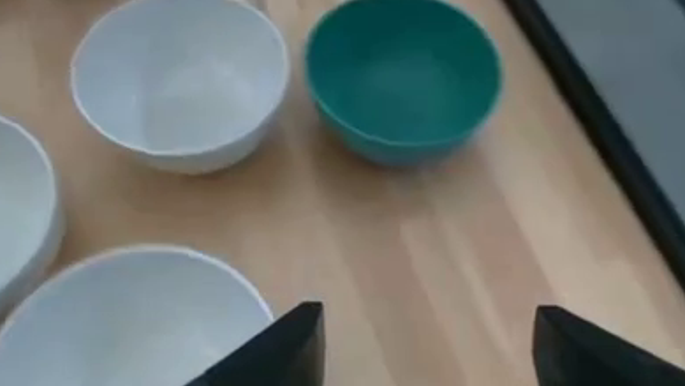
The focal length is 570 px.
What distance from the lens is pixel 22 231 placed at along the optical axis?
406mm

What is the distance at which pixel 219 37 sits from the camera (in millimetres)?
468

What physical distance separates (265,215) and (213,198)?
42 millimetres

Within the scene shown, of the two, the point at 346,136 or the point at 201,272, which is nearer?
the point at 201,272

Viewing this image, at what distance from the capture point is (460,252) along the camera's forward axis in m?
0.43

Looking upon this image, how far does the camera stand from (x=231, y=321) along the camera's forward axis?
34.7 centimetres

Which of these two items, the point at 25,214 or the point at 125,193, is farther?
the point at 125,193

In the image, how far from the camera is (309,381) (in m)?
0.09

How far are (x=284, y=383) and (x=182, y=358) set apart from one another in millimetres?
301

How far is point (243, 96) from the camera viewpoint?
48.6cm

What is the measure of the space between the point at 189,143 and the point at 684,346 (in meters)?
0.41

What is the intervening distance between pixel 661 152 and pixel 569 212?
4.639ft

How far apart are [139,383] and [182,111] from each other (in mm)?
223

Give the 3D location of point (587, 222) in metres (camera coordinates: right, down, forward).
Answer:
(0.199, 0.025, 0.450)

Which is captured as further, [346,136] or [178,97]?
[178,97]

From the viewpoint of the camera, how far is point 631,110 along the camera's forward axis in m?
1.72

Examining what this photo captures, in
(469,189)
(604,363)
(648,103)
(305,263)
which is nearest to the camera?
(604,363)

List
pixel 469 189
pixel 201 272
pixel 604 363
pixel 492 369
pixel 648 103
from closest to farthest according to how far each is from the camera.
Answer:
pixel 604 363 → pixel 201 272 → pixel 492 369 → pixel 469 189 → pixel 648 103

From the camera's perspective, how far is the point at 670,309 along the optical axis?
1.363ft

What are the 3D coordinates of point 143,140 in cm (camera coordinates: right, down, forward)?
(-15.3, -4.0, 44.9)

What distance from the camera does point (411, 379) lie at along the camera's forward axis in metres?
0.38

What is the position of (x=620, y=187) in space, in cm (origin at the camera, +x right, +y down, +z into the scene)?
(23.6, -0.4, 46.8)

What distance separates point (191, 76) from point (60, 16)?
143 mm
